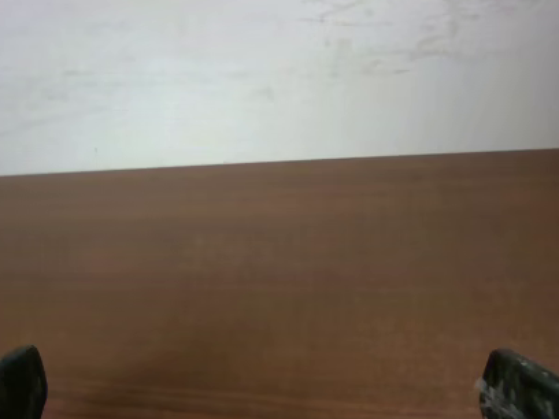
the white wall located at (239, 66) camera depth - 58 cm.
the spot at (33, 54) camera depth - 59 cm.
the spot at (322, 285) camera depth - 39 cm.
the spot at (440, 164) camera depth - 58 cm.
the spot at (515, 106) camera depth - 57 cm.
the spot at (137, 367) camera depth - 32 cm.
